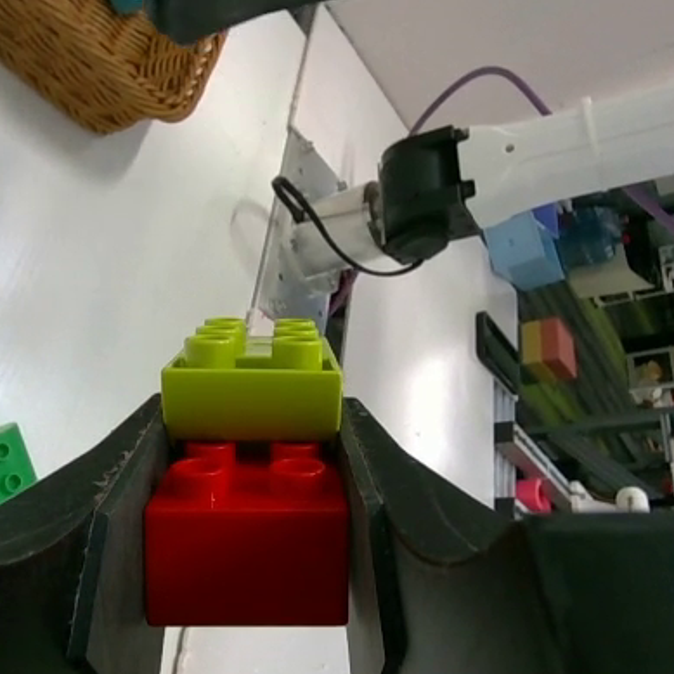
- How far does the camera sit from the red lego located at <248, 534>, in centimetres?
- 10.3 cm.
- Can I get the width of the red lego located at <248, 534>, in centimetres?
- 3.1 cm.
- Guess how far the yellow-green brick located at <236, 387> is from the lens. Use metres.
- 0.121 m.
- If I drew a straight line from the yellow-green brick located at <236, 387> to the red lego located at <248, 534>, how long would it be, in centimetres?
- 2.8 cm.
